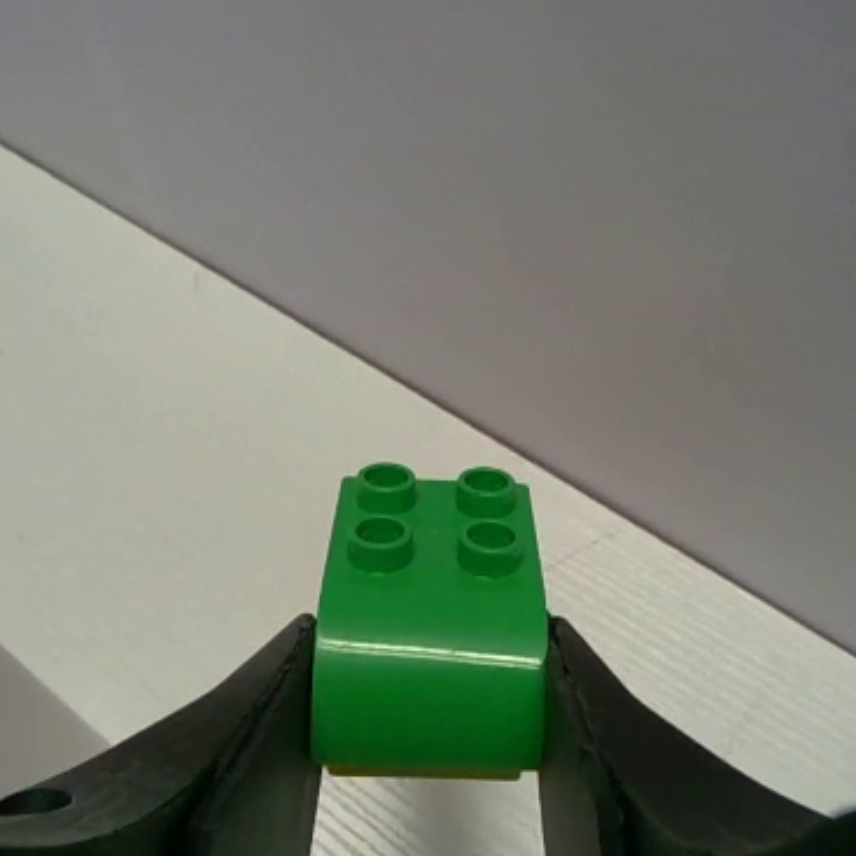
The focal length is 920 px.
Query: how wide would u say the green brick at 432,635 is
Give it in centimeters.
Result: About 3.1 cm, judging by the image.
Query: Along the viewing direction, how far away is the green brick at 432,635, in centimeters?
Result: 12.0 cm.
